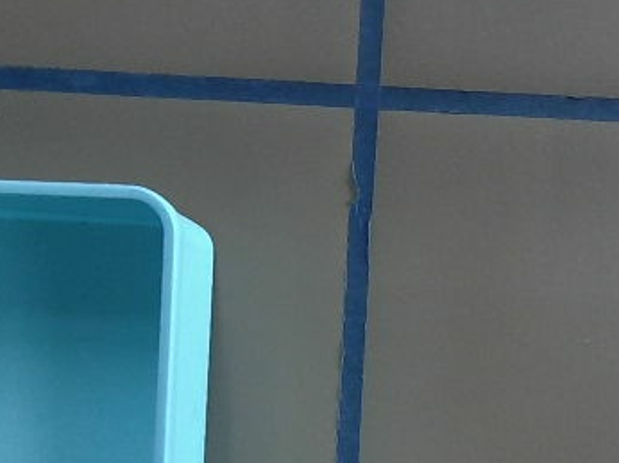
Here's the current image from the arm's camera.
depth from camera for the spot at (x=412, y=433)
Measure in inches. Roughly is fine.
14 inches
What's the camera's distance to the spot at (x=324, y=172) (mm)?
366 millimeters
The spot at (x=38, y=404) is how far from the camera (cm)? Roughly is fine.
37 centimeters
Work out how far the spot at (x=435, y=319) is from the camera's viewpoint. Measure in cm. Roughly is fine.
36 centimeters
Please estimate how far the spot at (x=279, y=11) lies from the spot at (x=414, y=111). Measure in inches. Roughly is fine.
3 inches
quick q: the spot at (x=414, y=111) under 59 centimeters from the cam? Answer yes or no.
yes
